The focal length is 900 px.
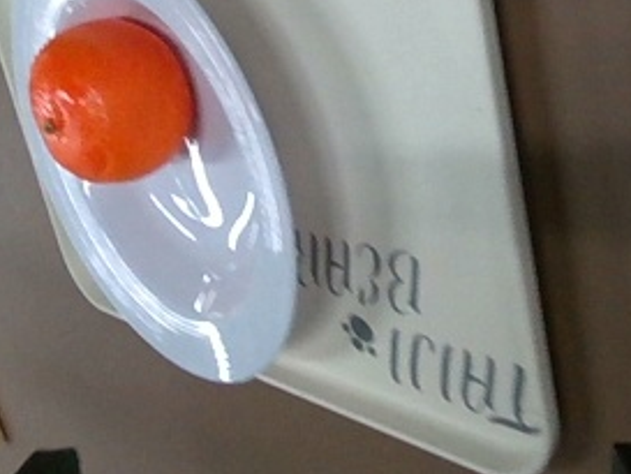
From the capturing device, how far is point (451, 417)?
14.77 inches

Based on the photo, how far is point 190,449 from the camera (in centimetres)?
61.2

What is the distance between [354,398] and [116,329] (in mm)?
257

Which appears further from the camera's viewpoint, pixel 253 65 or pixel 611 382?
pixel 253 65

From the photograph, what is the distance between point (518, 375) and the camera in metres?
0.333

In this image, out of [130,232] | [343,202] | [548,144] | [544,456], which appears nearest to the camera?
[548,144]

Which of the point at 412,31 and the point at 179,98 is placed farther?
the point at 179,98

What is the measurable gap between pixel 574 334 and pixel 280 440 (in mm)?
241

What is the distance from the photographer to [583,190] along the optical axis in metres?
0.278

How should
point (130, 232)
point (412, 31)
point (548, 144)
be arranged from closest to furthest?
point (548, 144)
point (412, 31)
point (130, 232)

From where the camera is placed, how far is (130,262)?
53.5 cm

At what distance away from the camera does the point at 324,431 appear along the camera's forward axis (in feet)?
1.536

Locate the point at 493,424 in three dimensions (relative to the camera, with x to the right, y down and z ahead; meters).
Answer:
(0.071, 0.073, 0.357)

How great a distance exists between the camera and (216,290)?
19.02 inches

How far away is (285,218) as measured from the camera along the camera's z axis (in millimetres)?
354

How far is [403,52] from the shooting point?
1.012ft

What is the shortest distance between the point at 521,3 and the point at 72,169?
231 millimetres

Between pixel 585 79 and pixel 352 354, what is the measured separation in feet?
0.637

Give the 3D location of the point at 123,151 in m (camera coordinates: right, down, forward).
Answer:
(-0.083, -0.038, 0.398)

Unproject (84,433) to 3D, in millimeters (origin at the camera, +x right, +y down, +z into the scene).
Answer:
(-185, 157, 772)

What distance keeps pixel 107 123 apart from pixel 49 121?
3.1 cm

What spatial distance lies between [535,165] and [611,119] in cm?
3.6

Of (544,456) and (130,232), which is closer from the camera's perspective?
(544,456)
